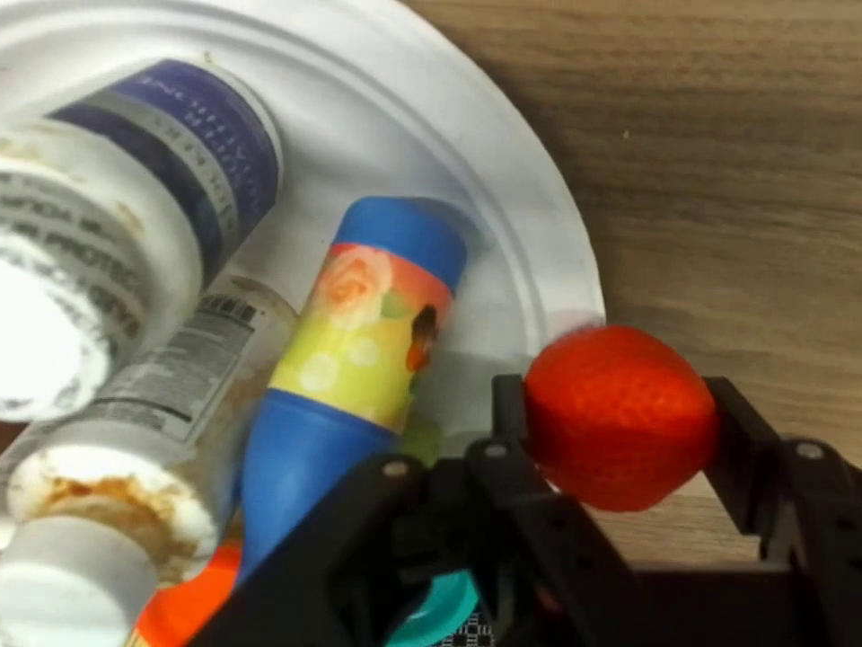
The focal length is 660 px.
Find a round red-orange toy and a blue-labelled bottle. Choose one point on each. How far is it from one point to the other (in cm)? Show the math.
Round red-orange toy: at (620, 440), depth: about 14.9 cm
Blue-labelled bottle: at (175, 154), depth: about 12.1 cm
Gap across the image: about 10.4 cm
Depth gap = 14.9 - 12.1 = 2.8 cm
Distance = sqrt(gap across the image^2 + depth gap^2) = sqrt(10.4^2 + 2.8^2) = 10.8 cm
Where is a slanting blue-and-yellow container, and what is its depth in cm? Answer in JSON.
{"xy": [365, 333], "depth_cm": 14.4}
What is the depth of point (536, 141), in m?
0.15
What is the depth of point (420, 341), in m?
0.15
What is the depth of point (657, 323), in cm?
19.4
